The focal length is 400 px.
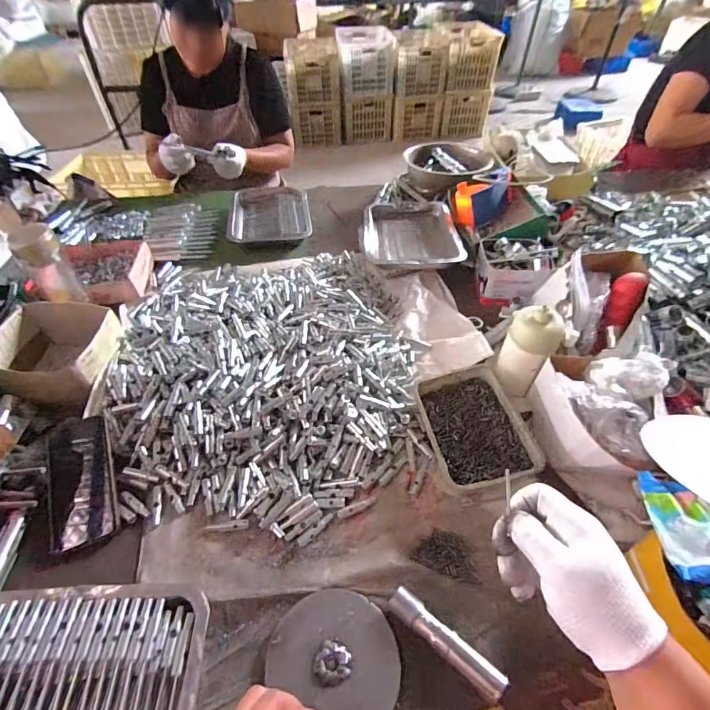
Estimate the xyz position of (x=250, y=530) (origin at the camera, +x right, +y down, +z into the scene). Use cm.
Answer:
(-12.7, 21.2, 47.9)

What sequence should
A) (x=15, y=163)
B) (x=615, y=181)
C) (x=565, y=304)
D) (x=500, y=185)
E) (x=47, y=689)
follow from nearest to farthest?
(x=47, y=689), (x=565, y=304), (x=500, y=185), (x=15, y=163), (x=615, y=181)

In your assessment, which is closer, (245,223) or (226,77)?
(245,223)

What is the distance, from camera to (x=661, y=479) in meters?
0.402

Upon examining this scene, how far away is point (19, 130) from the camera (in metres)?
2.019

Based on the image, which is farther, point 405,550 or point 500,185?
point 500,185

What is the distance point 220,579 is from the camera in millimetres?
439

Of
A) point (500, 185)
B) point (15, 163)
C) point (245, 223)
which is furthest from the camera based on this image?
point (15, 163)

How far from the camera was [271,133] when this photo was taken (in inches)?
51.44

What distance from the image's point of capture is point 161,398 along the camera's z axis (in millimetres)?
561

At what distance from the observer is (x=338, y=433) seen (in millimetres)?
535

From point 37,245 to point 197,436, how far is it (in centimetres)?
42.1

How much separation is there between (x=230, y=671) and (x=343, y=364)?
1.223 feet

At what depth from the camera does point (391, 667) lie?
1.253 ft

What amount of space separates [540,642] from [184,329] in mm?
622

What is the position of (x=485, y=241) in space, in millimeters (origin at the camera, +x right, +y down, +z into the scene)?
(264, -229, 804)

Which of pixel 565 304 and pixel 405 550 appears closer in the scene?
pixel 405 550

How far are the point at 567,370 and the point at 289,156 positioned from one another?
1.114 m

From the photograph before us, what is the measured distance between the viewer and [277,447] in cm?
53.5

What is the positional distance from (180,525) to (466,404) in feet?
1.342

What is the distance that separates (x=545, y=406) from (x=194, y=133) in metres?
1.228

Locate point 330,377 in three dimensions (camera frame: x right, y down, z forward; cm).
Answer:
(-3.5, 3.3, 58.0)

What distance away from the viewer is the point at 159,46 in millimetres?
1166
